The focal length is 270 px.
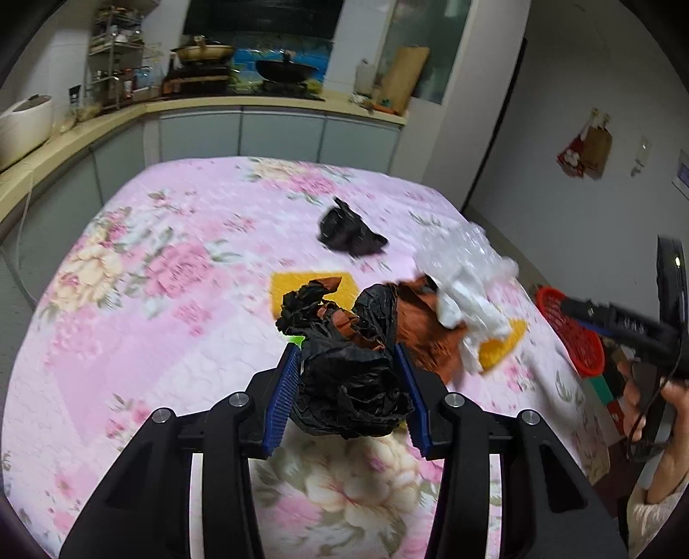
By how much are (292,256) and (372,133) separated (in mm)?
1084

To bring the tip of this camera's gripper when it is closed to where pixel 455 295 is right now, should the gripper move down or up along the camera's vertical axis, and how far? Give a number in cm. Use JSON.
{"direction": "up", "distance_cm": 2.7}

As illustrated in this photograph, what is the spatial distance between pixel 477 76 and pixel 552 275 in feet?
5.459

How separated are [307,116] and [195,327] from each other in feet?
3.535

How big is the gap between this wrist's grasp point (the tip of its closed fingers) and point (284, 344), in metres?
0.090

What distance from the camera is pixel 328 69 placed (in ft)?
3.972

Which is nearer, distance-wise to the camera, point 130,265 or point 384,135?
point 130,265

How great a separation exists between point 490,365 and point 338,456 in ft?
0.523

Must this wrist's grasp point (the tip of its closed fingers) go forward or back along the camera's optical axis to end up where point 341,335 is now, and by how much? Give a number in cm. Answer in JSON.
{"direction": "back", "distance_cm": 2.2}

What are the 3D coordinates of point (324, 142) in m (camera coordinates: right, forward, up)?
(-0.086, 1.074, 0.645)

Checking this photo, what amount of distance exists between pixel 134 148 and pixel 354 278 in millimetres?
1061

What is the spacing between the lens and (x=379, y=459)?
15.0 centimetres

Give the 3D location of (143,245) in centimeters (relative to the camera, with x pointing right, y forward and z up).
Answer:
(-23.3, 24.2, 4.7)

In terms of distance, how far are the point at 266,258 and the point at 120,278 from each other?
0.550 ft

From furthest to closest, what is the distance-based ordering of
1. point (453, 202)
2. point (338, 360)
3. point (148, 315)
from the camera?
point (453, 202) → point (148, 315) → point (338, 360)

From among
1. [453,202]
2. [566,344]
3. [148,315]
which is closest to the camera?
[148,315]

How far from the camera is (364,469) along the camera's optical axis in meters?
0.144

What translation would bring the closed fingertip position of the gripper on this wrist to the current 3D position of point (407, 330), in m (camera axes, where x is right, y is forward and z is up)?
(0.052, 0.076, -0.001)

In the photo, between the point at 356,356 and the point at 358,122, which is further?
the point at 358,122

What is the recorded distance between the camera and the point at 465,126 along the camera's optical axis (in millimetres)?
901

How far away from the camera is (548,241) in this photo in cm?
165.5

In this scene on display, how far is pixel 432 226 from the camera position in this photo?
0.416 meters

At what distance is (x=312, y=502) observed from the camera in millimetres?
122

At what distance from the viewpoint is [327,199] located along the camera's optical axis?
402 millimetres

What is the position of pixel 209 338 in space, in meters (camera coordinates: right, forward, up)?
(-0.108, 0.192, -0.042)

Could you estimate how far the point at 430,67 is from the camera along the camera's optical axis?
853 millimetres
